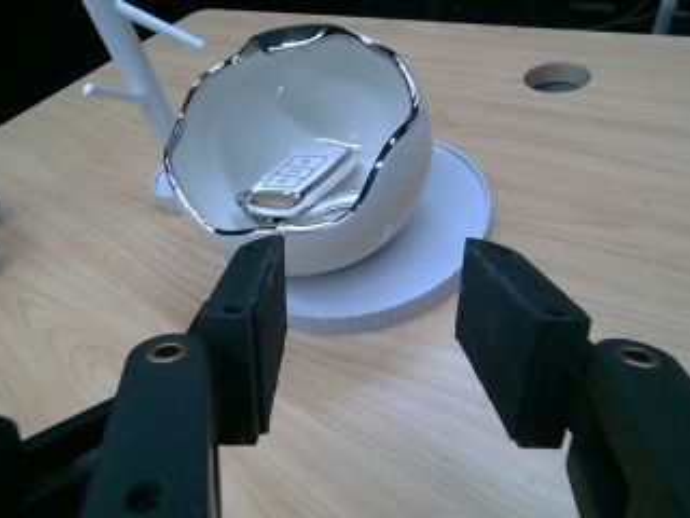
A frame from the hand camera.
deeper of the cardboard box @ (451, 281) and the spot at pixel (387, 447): not in this picture
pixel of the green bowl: green bowl not visible
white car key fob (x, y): (296, 180)
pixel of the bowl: (311, 139)
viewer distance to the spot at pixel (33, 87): 63.8 centimetres
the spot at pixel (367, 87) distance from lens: 26.5 centimetres
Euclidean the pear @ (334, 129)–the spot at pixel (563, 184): not in view
